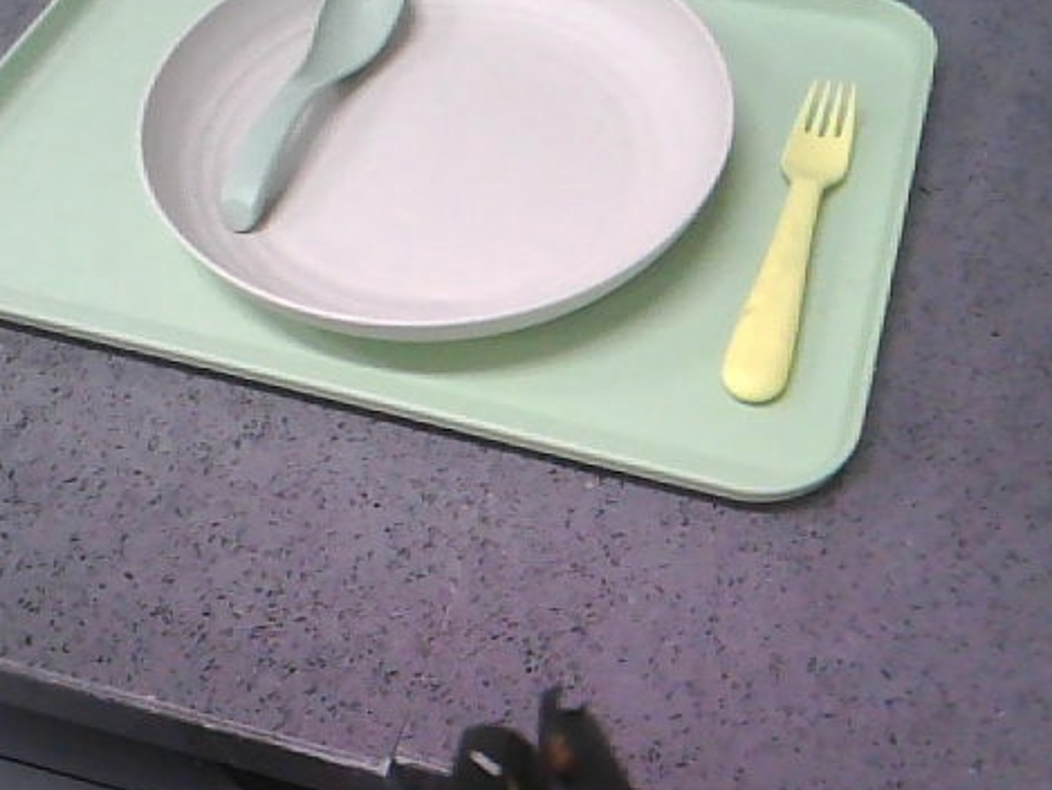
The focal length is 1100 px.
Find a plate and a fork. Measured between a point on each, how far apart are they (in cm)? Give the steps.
Plate: at (532, 142), depth ~ 44.6 cm
Fork: at (822, 138), depth ~ 44.1 cm
Offset in the image plane ~ 11.5 cm
Depth offset = 44.6 - 44.1 = 0.5 cm
Distance = sqrt(offset in the image plane**2 + depth offset**2) = sqrt(11.5**2 + 0.5**2) = 11.5 cm
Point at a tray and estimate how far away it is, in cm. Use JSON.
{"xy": [23, 221], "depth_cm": 43.8}
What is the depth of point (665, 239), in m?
0.38
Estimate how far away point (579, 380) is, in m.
0.39
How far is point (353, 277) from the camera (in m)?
0.41
